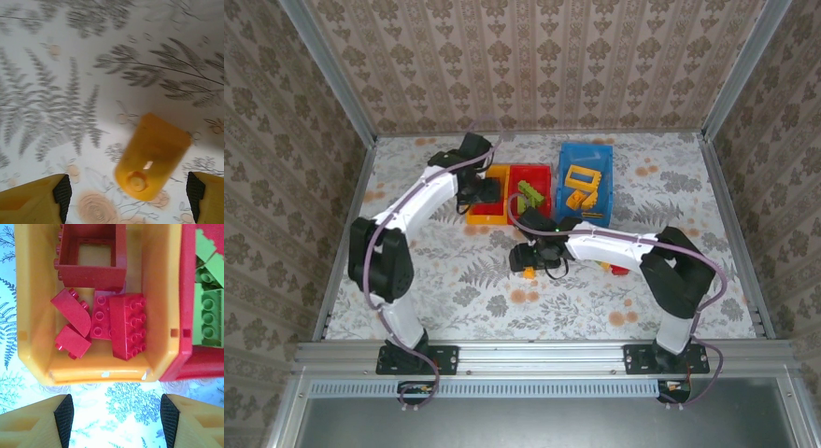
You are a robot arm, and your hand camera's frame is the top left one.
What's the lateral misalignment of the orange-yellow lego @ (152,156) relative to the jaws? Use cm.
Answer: right 1.3 cm
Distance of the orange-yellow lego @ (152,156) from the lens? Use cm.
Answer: roughly 10.2 cm
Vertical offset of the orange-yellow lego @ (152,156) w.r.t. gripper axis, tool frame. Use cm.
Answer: up 0.6 cm
